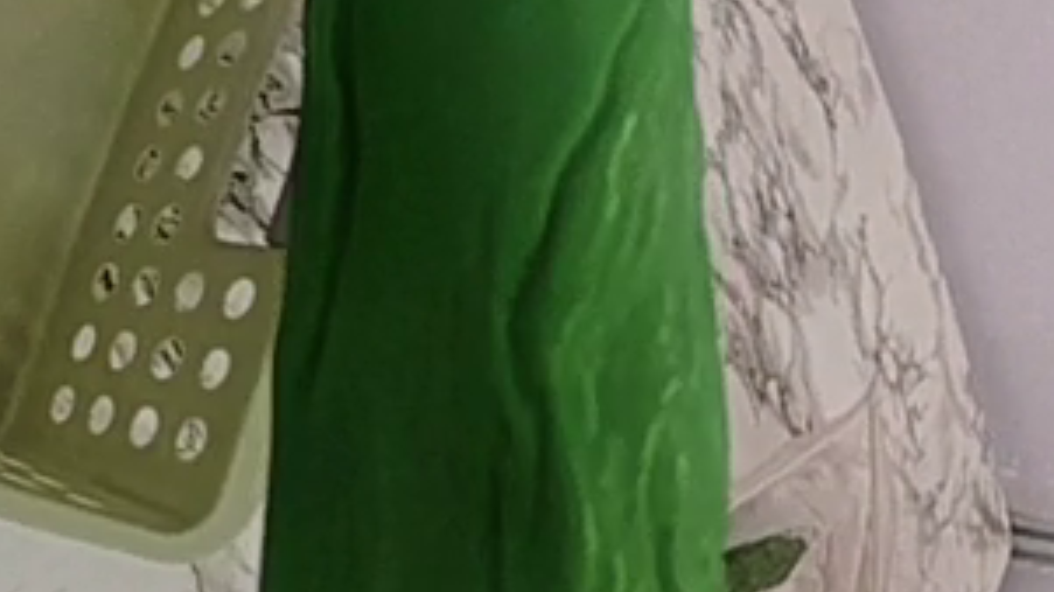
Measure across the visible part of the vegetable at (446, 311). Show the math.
Real size ≈ 2.5 cm
Opposite edges: (285, 311), (712, 311)
Apparent size = 712 - 285 = 427 px
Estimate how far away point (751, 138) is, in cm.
51.4
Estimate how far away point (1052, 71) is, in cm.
57.4
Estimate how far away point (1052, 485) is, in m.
0.87
